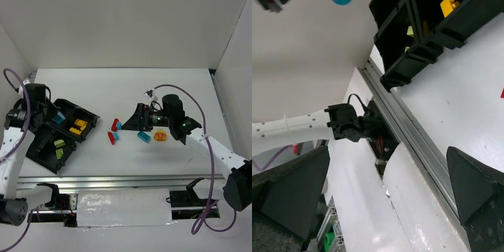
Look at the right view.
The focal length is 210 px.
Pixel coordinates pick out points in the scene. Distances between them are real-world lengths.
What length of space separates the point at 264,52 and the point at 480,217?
2.399 ft

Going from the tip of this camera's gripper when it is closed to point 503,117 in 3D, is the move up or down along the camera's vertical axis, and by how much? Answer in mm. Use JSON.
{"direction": "up", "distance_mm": 31}

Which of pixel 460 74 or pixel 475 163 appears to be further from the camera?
pixel 460 74

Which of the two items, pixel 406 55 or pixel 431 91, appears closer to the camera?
pixel 406 55

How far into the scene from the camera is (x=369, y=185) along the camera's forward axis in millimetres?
646

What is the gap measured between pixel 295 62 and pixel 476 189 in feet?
2.383

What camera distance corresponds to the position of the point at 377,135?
581mm

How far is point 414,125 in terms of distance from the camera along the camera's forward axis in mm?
487

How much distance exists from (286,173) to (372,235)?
0.590 m

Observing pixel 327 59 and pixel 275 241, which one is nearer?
pixel 275 241

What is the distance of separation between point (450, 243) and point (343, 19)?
67.1 cm

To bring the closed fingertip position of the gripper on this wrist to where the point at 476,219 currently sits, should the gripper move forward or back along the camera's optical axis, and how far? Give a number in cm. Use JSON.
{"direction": "back", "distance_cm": 5.8}

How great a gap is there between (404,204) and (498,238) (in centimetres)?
43.5

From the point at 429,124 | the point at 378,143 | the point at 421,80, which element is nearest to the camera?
the point at 429,124

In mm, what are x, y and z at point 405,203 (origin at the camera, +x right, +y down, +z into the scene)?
(64, 181, 477)

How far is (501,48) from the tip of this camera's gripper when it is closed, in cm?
28.2

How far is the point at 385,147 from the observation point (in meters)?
0.561

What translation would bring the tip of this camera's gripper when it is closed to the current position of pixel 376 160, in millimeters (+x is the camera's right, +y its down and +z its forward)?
(-10, 85, 465)

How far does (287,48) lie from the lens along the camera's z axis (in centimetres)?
66.2

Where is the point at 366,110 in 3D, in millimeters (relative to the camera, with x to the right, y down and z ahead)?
(-36, -49, 653)

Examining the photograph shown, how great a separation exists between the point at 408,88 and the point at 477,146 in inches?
9.20

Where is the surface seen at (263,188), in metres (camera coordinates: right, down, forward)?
(-0.043, 0.024, 0.081)

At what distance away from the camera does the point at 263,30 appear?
610 millimetres

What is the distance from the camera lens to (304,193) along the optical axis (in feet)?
0.374

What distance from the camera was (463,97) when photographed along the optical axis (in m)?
0.362

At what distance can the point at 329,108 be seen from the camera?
52.0 cm

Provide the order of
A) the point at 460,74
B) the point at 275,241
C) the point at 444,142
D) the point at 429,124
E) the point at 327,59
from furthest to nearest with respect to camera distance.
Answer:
the point at 327,59
the point at 429,124
the point at 444,142
the point at 460,74
the point at 275,241
